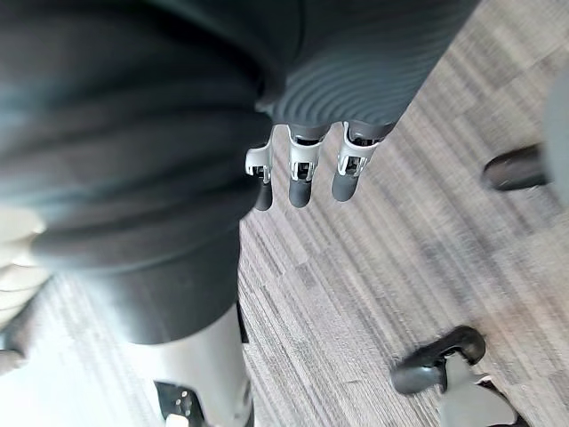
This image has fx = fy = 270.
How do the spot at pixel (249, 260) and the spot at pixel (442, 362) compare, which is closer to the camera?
The spot at pixel (442, 362) is the nearer one.
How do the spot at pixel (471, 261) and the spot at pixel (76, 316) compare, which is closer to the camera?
The spot at pixel (471, 261) is the nearer one.
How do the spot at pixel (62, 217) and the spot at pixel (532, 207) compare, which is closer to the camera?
The spot at pixel (62, 217) is the nearer one.
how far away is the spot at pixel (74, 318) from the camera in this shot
Close to 49.8 inches.
